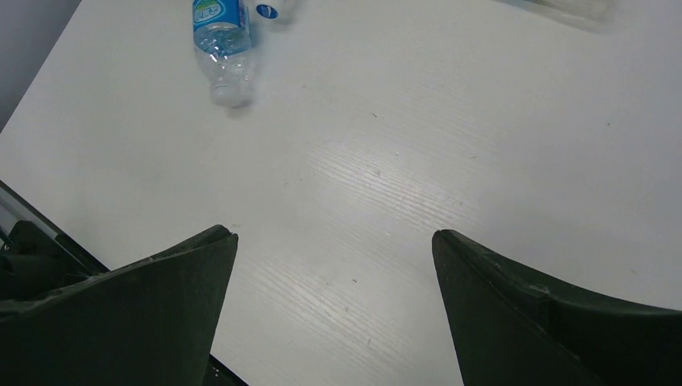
Query: What distance separates the spot at [384, 146] from the camera?
Result: 35.4 cm
Query: Please report the distance between the lens and the spot at [447, 333].
Result: 30.6 cm
Query: How long would a straight line from the spot at [621, 279] to the spot at [489, 195] be?
Result: 12.1 cm
Query: Which is nearer to us in this shot, the spot at [459, 43] or the spot at [621, 279]?
Result: The spot at [621, 279]
Query: Between the spot at [457, 291] and the spot at [474, 133], how much farther out is the latter?
Result: 21.4 cm
Query: How far apart are the spot at [457, 291] and the spot at [474, 133] in real space, point to point?
Result: 24.9 cm
